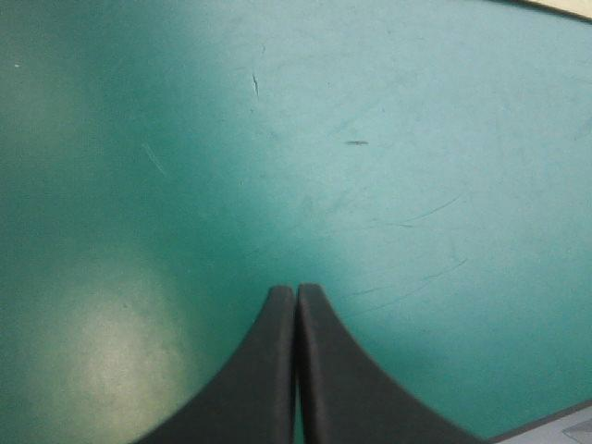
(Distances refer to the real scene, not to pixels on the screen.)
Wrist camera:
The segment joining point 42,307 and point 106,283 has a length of 27 millimeters.
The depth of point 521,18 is 197 millimeters.
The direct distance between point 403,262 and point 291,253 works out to 45 millimeters.
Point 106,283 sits 186 millimeters from the camera.
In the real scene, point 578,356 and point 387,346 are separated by 73 millimeters, point to point.
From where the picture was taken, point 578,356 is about 178 millimeters away.
